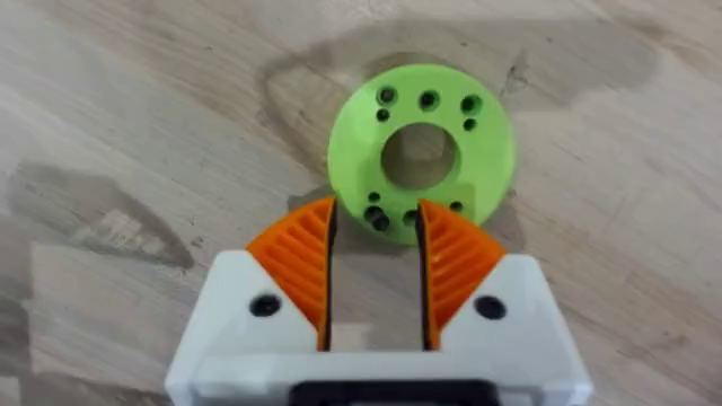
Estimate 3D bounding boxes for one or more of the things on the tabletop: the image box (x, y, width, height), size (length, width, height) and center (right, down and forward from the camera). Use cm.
green plastic ring: [327, 64, 189, 181], [8.5, 7.9, 2.1], [2.7, -2.5, 20.0] cm

